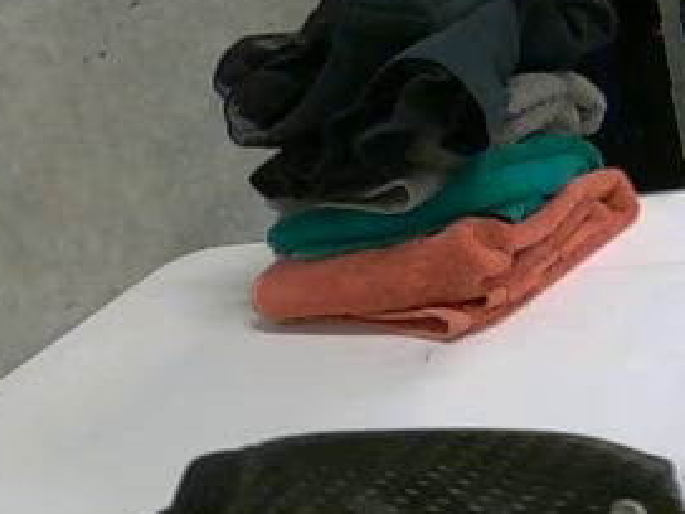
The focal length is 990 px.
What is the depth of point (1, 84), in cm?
83.6
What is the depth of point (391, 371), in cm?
58.9
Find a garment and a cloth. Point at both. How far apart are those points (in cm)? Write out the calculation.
Garment: at (404, 61), depth ≈ 52.9 cm
Cloth: at (444, 288), depth ≈ 59.3 cm
Difference across the image ≈ 12.6 cm
Depth difference = 59.3 − 52.9 = 6.4 cm
Distance = √(difference across the image² + depth difference²) = √(12.6² + 6.4²) = 14.1 cm
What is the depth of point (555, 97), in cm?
63.1
